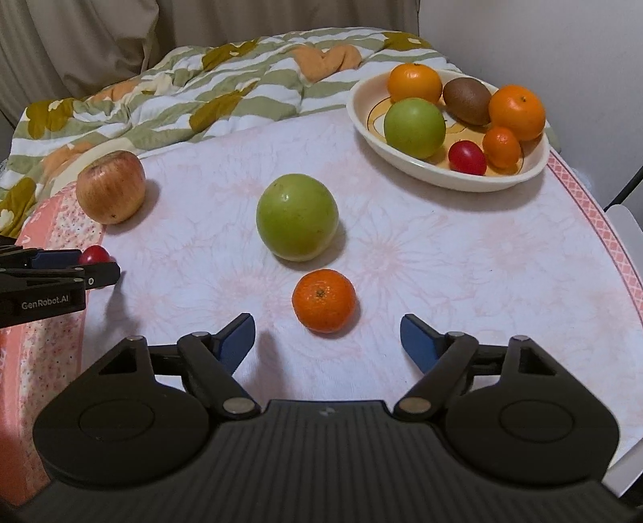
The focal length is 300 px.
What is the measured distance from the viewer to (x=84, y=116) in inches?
26.18

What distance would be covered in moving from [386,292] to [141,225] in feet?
0.706

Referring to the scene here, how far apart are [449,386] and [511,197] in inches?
8.57

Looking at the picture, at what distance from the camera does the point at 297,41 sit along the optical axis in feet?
2.908

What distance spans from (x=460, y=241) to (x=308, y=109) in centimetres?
56.8

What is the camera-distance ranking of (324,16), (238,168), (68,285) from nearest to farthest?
1. (68,285)
2. (238,168)
3. (324,16)

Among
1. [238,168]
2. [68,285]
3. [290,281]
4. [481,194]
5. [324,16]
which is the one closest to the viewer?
[68,285]

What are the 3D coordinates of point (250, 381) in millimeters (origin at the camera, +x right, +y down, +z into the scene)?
(-44, 77, 160)

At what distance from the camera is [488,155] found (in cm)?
22.4

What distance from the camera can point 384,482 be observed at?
0.037 meters

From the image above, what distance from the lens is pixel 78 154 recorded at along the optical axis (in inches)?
23.81

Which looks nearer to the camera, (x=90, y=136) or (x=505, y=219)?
(x=505, y=219)

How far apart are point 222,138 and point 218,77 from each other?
66.3 centimetres

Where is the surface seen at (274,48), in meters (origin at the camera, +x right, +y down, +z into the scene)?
(-0.176, -0.690, 0.852)

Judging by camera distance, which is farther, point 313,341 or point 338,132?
point 338,132

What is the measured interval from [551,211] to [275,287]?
0.788 feet

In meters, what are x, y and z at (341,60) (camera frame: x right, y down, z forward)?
(0.046, -0.542, 0.741)

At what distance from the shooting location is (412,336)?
124mm

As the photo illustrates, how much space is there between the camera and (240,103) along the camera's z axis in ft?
1.873

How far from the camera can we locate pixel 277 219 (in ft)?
0.567

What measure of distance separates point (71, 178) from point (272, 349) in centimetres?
74.9

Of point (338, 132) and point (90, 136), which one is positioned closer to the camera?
point (338, 132)

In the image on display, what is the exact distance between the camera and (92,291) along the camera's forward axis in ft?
0.653
